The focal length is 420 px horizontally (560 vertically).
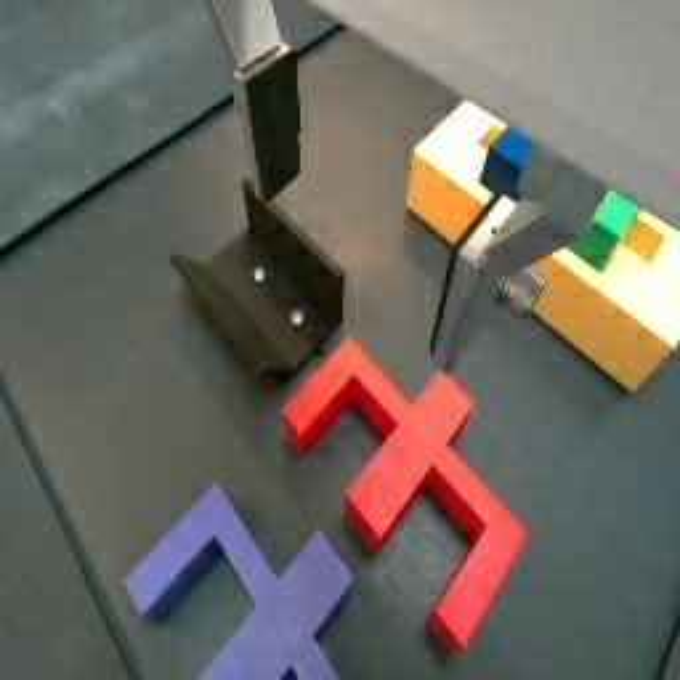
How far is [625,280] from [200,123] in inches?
17.32

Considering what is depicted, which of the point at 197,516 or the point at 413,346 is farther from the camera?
the point at 413,346

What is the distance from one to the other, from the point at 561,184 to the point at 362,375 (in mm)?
224

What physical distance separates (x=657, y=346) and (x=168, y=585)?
0.349m

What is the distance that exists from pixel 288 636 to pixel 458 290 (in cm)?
18.8

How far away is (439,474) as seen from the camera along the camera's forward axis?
27.6cm

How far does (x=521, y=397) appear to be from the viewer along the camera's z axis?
1.083 ft

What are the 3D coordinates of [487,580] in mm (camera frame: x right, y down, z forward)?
(92, 107, 244)

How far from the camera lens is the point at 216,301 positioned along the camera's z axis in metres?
0.330

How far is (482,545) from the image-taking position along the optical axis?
253mm

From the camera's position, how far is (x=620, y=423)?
1.049 feet

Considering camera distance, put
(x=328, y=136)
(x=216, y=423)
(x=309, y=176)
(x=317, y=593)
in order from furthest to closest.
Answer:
1. (x=328, y=136)
2. (x=309, y=176)
3. (x=216, y=423)
4. (x=317, y=593)

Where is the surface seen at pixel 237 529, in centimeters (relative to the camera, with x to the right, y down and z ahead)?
(-5.9, 8.9, 25.7)

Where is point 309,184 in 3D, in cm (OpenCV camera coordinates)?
(-2.4, -12.2, 43.7)

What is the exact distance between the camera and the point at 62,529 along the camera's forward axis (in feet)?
0.910

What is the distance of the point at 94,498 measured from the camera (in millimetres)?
295

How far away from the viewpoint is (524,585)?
0.271 meters

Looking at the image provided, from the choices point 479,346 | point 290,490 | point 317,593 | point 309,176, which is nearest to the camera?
point 317,593

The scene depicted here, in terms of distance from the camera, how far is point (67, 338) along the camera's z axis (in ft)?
1.159

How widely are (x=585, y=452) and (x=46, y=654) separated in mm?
365

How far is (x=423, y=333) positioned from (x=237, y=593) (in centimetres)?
20.9

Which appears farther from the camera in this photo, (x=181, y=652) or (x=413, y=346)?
(x=413, y=346)

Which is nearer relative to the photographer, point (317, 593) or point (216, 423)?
point (317, 593)
